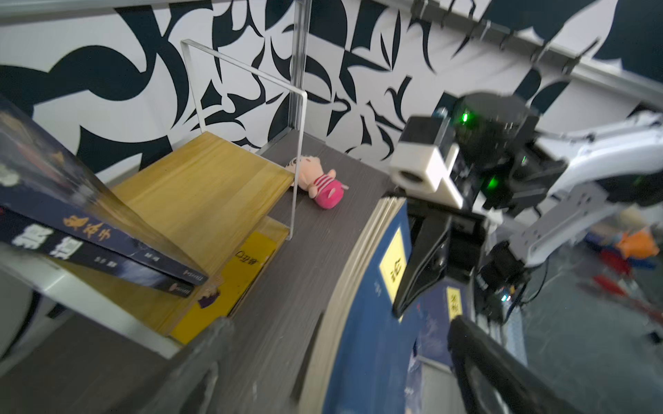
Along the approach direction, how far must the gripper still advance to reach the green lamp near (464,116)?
16.7 cm
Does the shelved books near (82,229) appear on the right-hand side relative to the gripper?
No
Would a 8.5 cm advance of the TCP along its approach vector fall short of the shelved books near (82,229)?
No
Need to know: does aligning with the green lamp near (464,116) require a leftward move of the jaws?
No
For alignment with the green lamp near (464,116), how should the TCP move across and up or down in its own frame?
Right by 12.2 cm and up by 5.3 cm
